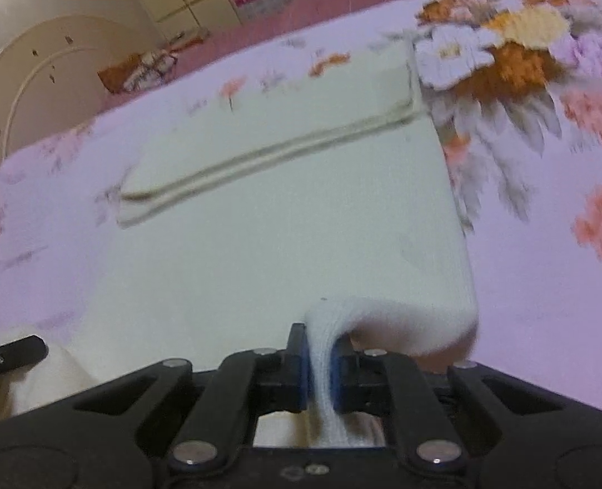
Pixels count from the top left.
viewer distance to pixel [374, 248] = 11 inches
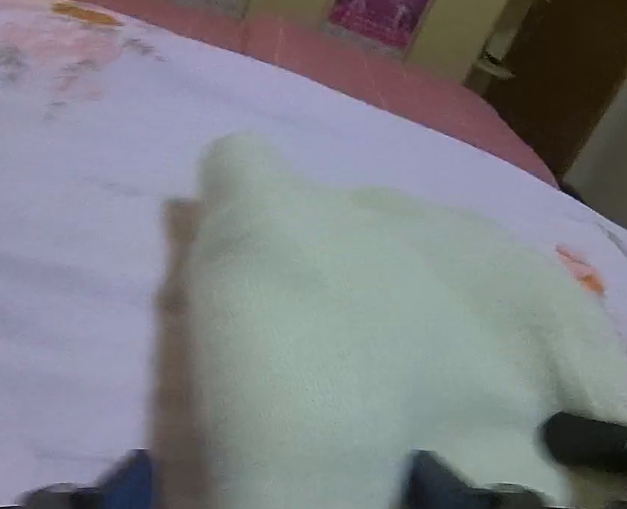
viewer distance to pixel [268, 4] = 92 inches
